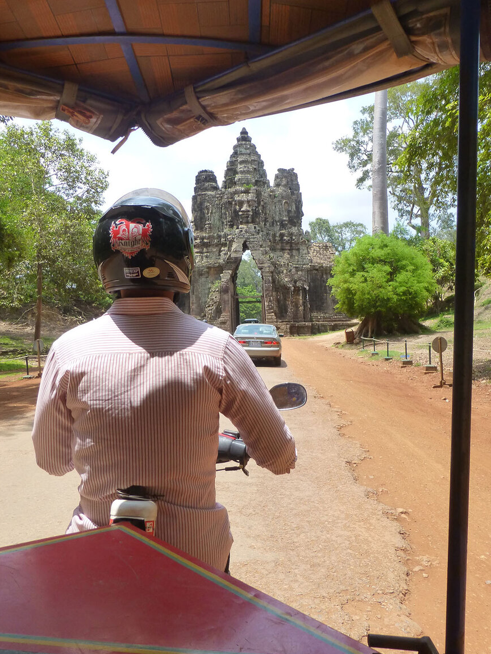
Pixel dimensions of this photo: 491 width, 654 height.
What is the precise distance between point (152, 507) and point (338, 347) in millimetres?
25537

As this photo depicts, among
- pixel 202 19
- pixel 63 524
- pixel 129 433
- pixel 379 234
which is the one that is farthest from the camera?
pixel 379 234

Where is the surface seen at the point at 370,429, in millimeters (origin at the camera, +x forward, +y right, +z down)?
(8383, 1998, 1637)

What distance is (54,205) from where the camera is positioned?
23.1 meters

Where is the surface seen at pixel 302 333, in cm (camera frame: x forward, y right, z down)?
(3818, 414, 49)

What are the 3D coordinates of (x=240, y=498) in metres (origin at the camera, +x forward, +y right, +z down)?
(5.53, -0.06, 1.80)

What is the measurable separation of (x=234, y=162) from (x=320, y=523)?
43248mm

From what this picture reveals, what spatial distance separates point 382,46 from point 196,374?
167cm

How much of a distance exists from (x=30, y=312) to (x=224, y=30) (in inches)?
1379

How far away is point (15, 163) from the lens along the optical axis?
22244 mm

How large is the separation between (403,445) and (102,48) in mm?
6392

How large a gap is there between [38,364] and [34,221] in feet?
21.6

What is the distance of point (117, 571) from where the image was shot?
1.31 metres

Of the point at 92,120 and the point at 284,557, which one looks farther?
the point at 284,557

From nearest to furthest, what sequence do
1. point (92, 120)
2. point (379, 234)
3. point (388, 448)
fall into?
point (92, 120)
point (388, 448)
point (379, 234)

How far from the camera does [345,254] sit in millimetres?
26849

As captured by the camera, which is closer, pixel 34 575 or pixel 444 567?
pixel 34 575

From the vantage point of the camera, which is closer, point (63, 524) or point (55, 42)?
point (55, 42)

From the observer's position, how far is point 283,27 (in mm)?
2482

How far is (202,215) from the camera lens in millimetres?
45785

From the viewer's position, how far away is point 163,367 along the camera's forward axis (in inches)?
66.5

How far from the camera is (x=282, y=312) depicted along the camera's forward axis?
40317 mm

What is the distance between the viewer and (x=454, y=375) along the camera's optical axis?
158 centimetres
